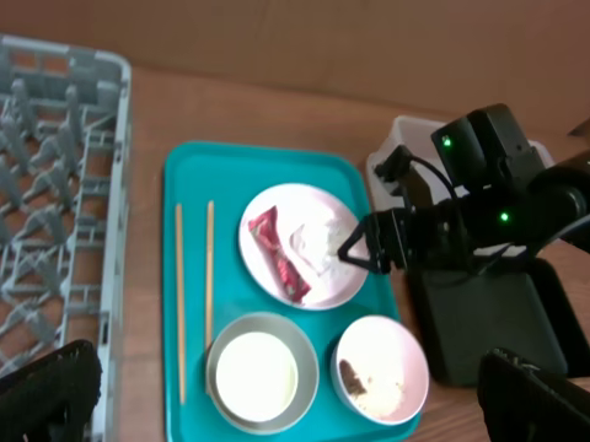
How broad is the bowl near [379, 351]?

Roughly 11.8 centimetres

